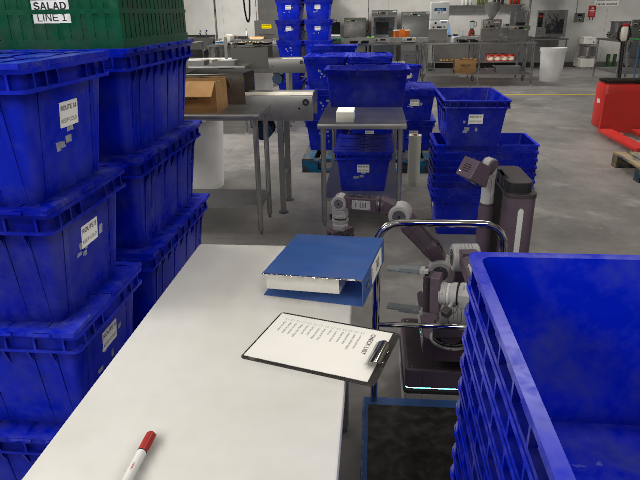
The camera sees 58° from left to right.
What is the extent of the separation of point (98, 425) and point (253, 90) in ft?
12.39

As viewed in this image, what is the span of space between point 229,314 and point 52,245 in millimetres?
460

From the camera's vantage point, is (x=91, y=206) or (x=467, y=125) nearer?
(x=91, y=206)

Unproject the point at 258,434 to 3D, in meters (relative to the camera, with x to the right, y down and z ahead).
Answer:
(-0.115, 0.365, 1.074)

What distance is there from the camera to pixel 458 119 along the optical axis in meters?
3.67

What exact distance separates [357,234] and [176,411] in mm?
3027

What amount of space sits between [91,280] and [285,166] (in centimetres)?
328.0

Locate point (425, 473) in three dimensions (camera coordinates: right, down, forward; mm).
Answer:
(320, 709, 1739)

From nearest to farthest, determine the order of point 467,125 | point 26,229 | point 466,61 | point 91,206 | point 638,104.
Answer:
point 26,229, point 91,206, point 467,125, point 638,104, point 466,61

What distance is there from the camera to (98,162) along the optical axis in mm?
1599

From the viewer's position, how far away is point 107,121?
171.4 cm

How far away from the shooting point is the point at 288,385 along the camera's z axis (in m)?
1.21

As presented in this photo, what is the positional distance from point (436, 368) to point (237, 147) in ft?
16.95

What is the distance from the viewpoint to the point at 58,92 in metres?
1.34

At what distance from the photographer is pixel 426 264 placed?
358.8 cm

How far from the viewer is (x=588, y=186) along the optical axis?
16.777 feet

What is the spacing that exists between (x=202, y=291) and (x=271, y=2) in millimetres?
15576

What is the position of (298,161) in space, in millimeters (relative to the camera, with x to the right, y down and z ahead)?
(-230, -842, 6139)

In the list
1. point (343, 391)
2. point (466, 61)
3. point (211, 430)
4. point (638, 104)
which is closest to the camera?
point (211, 430)

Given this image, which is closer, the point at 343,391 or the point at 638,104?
the point at 343,391

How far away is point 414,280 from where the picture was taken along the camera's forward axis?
11.079 ft

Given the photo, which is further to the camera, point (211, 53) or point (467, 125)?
point (211, 53)

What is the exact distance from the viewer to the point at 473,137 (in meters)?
3.71
